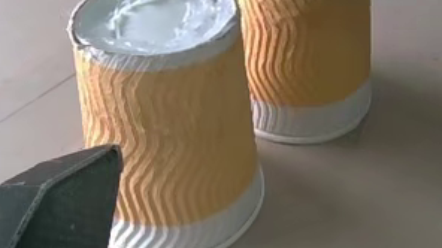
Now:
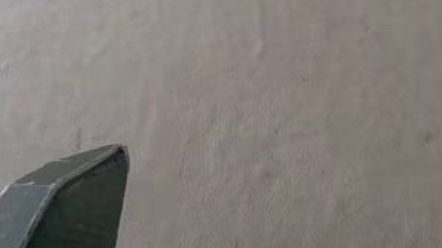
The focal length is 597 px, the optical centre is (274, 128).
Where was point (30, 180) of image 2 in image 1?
on the gripper
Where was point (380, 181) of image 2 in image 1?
out of view
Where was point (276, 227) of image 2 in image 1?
out of view
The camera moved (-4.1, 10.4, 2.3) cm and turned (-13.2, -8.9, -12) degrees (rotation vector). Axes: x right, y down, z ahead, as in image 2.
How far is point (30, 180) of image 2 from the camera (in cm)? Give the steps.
Same point in image 1: it moves with the camera, so can't triangulate
Depth ≈ 7.9 cm
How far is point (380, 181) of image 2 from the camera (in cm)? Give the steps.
Same point in image 1: out of view, so can't triangulate
Depth ≈ 12.3 cm
